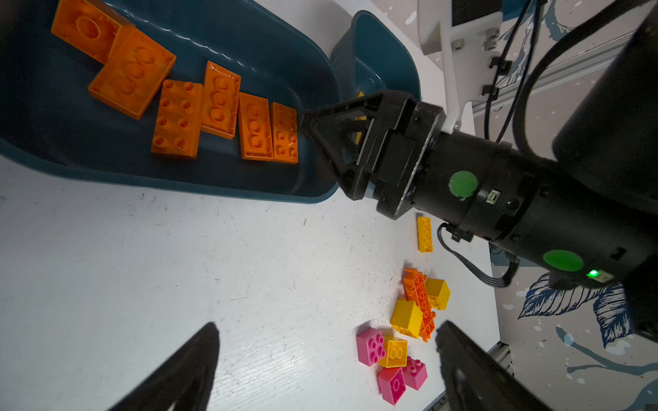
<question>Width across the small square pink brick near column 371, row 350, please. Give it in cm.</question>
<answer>about 3.7 centimeters</answer>
